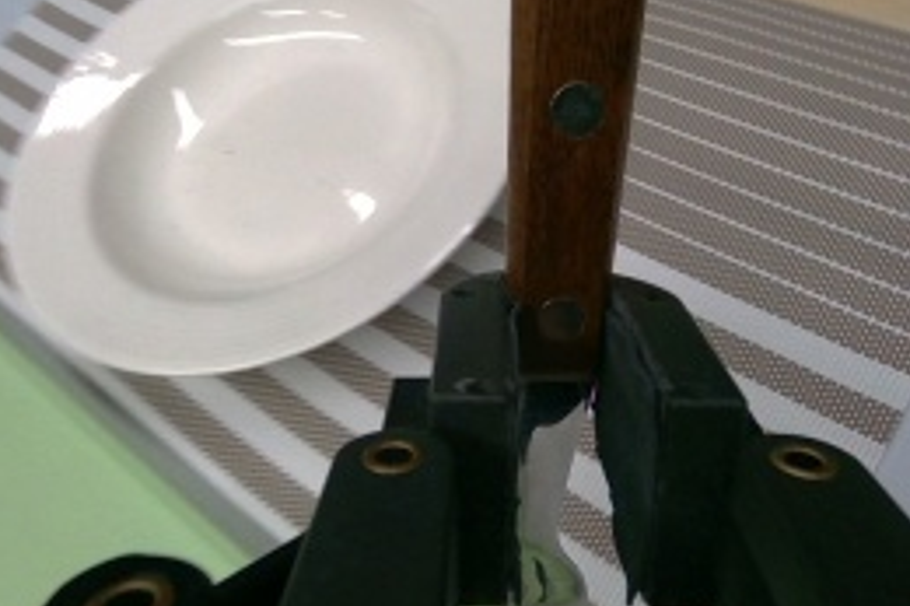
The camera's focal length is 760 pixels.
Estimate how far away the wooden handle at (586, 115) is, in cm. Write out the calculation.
Real span ≈ 1.1 cm
Edges: (512, 114), (627, 117)
Span in the image = sqrt((627 - 512)^2 + (117 - 114)^2) = 115 px
Depth = focal length * real span / span in the image = 760 * 1.1 / 115 = 7.3 cm
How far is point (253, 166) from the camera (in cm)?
31.0
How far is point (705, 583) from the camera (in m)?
0.075
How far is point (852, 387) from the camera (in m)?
0.222
